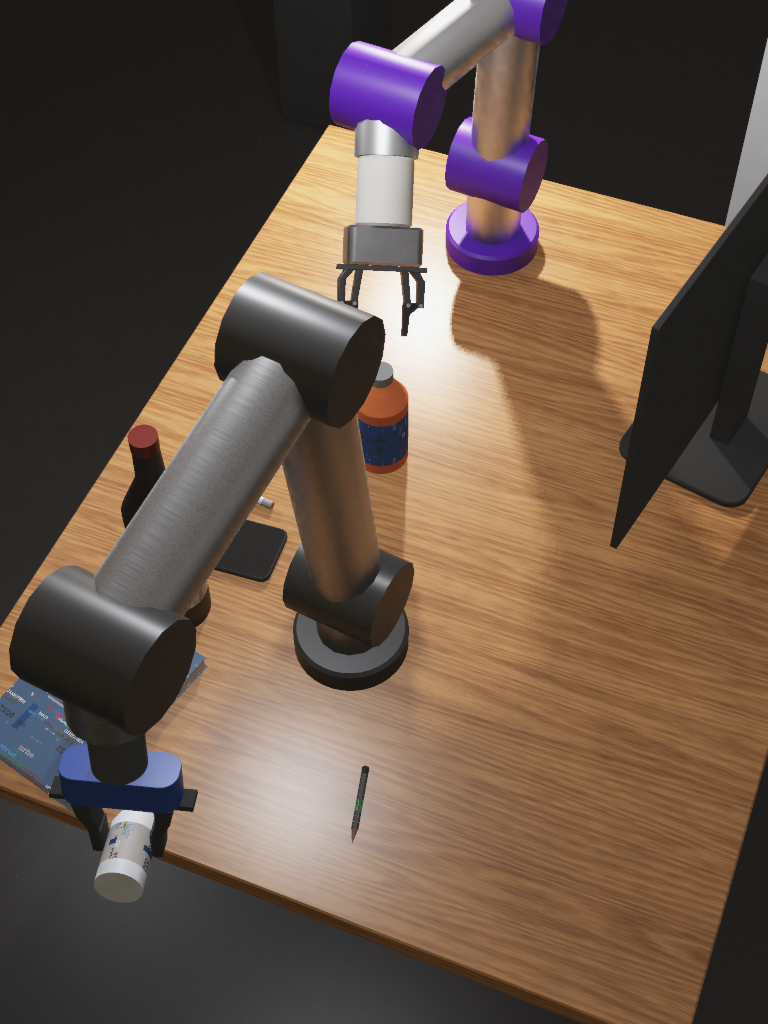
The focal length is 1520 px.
Check which of the bottle seen at (125,857) and the monitor seen at (703,372) is farther from the camera. Answer in a sentence.
The monitor is the more distant one.
Could you work out the distance between the pencil seen at (359,801) and the monitor seen at (703,372)? No need to be exact. Tell me briefly.
About 0.6 m.
How far is it from the bottle seen at (125,857) over to the spot at pixel (246,319)? No need to be exact. Tell me briefly.
Estimated: 0.5 m.
which is deeper the pencil seen at (359,801) or the spot at pixel (77,255)
Tell me briefly.
Looks like the spot at pixel (77,255).
Distance from camera: which is greater, the spot at pixel (445,142) or the spot at pixel (52,441)? Answer in a sentence.
That's the spot at pixel (445,142).
